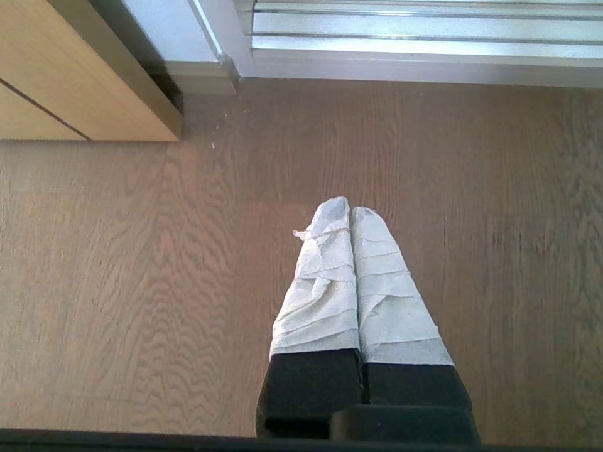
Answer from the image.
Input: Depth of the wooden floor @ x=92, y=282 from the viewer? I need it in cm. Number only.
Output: 62
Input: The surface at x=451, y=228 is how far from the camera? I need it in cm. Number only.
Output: 61
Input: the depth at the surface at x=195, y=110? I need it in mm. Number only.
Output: 668
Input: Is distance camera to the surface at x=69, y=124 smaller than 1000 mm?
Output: Yes.
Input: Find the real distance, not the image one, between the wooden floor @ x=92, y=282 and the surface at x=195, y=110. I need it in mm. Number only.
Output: 311
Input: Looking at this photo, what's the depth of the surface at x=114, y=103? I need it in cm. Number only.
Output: 53
